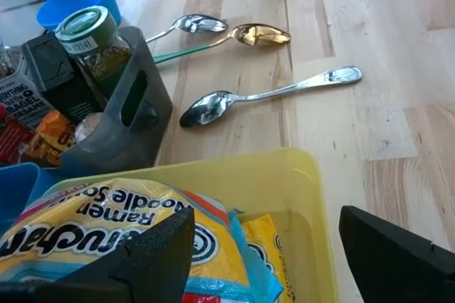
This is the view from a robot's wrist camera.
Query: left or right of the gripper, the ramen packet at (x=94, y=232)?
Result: left
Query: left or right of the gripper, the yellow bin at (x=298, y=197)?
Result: right
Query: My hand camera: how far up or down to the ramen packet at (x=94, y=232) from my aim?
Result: 1.7 cm down
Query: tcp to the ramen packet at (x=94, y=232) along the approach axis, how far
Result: 1.7 cm
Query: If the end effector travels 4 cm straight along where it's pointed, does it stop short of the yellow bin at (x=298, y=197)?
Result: yes
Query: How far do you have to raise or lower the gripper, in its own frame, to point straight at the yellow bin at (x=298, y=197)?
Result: 3.5 cm down
